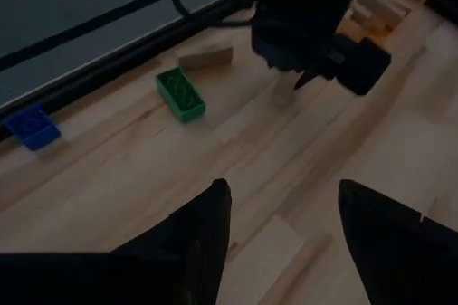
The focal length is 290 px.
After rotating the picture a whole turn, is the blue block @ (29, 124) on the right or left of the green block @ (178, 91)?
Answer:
left
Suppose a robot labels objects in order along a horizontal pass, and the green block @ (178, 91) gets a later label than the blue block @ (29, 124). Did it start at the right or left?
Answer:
left
